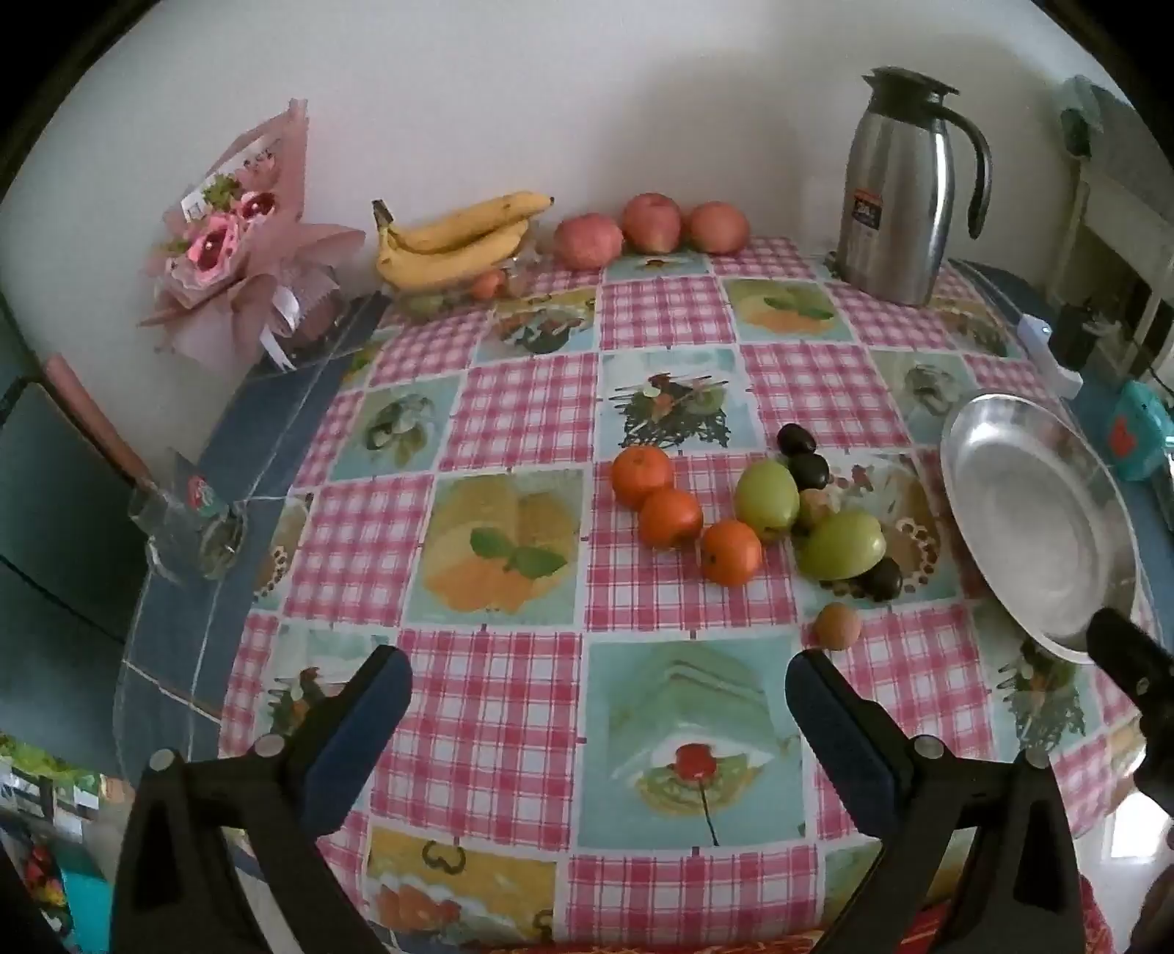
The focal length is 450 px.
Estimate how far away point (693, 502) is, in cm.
25.7
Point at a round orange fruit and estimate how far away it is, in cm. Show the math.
Pixel: (731, 551)
Opposite edges: (731, 519), (731, 586)
Apparent size = 586 - 519 = 67 px
Actual size ≈ 3.7 cm
Distance = focal length · actual size / apparent size = 450 · 3.7 / 67 = 24.9 cm
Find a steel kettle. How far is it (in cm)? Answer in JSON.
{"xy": [899, 187], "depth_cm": 27.9}
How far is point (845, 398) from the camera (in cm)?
31.7
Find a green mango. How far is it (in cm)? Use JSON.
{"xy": [845, 544], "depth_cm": 22.1}
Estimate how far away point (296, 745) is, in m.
0.062
